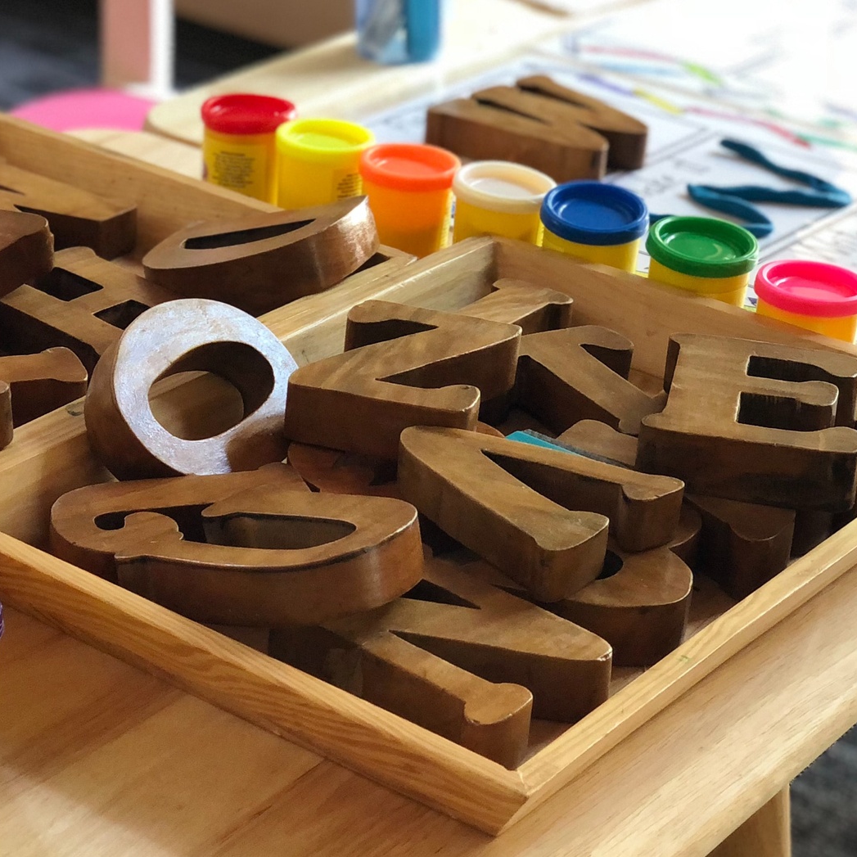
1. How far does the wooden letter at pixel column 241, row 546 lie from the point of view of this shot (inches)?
about 45.8 inches
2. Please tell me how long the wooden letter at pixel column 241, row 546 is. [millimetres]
about 167 millimetres
